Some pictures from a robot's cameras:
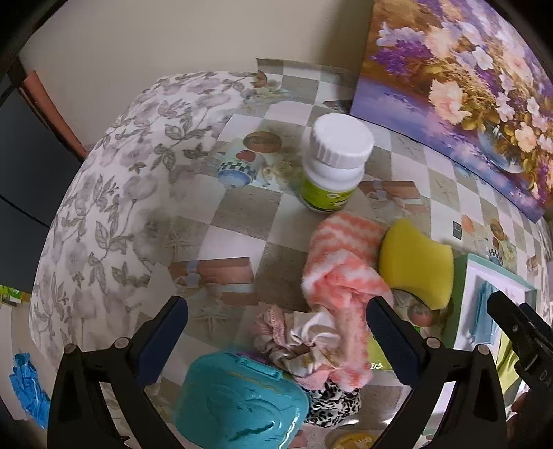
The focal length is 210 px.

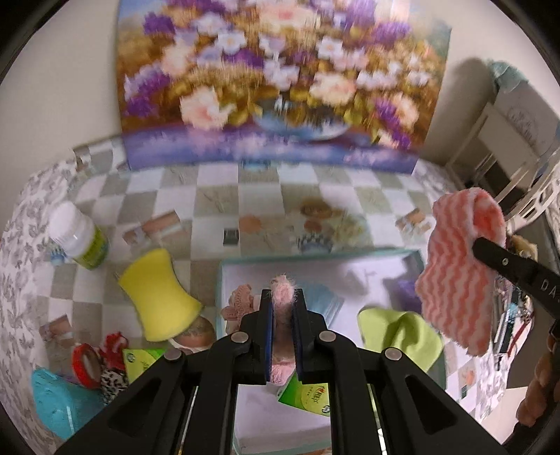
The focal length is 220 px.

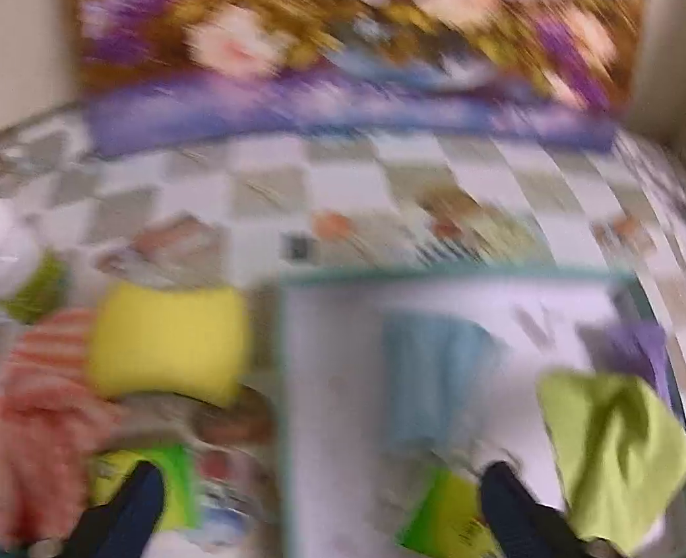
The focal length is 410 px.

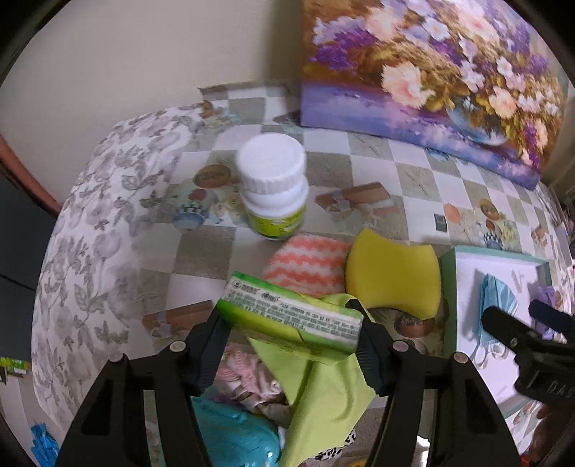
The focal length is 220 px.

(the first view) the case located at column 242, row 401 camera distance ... 99 millimetres
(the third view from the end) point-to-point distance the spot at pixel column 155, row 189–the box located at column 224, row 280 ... 197 millimetres
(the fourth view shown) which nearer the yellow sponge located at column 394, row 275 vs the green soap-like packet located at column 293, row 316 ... the green soap-like packet
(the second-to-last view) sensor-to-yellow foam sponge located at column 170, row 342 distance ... 218 millimetres
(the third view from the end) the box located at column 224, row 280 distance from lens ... 245 millimetres
